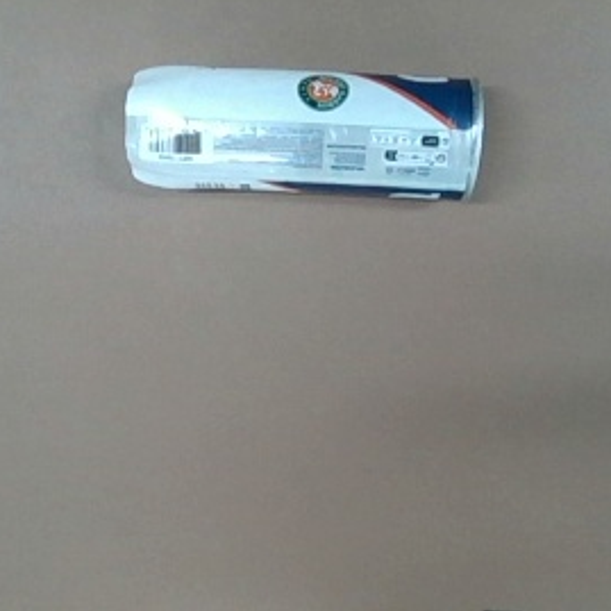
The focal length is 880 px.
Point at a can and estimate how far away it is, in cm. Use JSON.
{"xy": [207, 128], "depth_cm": 51.8}
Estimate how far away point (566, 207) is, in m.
0.586
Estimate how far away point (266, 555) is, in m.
0.633
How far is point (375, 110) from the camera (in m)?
0.514
